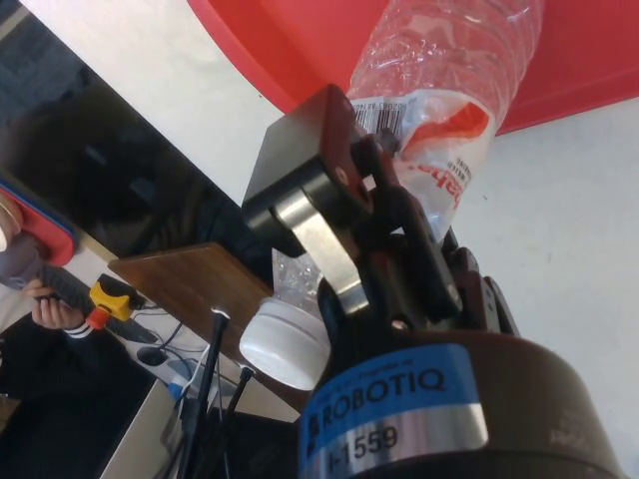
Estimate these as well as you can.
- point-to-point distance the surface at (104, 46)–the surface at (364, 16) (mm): 260
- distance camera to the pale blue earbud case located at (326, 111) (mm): Not in view
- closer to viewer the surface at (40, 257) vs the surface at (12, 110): surface at (40, 257)
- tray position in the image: (598, 50)
